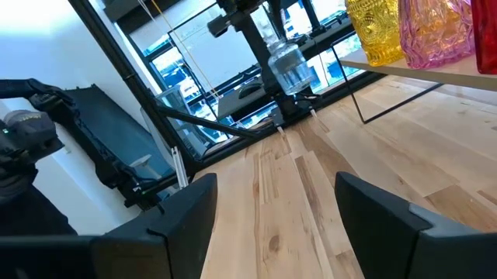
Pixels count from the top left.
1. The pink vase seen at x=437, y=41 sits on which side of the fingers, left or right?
For the pink vase seen at x=437, y=41, it's right.
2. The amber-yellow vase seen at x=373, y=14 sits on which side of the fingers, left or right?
For the amber-yellow vase seen at x=373, y=14, it's right.
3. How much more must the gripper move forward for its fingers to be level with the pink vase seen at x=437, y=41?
14.9 centimeters ahead.
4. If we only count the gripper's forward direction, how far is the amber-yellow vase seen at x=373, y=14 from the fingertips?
About 25.1 centimeters along the axis.
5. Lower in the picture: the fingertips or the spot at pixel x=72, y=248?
In the picture, the spot at pixel x=72, y=248 appears lower than the fingertips.
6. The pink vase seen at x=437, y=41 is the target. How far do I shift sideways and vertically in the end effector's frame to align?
Go 15.6 centimeters right and 6.0 centimeters up.
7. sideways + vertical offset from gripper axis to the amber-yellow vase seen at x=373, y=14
Move 13.8 centimeters right and 9.3 centimeters up.
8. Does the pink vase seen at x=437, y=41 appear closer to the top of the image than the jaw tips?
Yes.
